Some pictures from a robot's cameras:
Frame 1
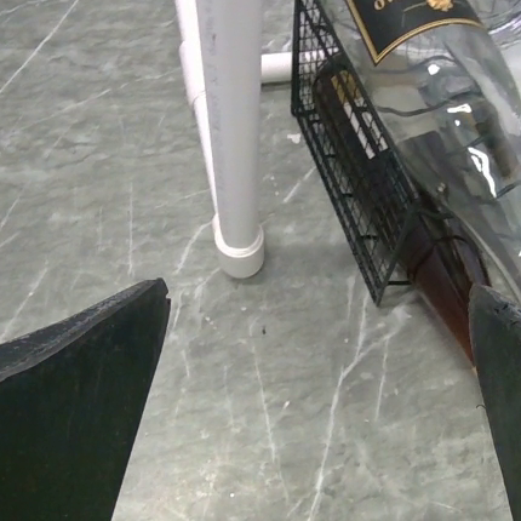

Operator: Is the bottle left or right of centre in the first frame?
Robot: Right
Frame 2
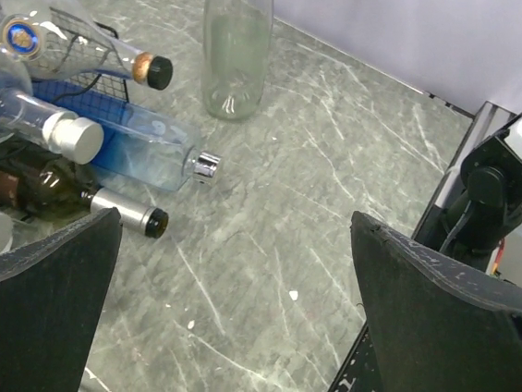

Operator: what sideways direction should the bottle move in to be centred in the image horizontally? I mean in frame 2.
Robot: Right
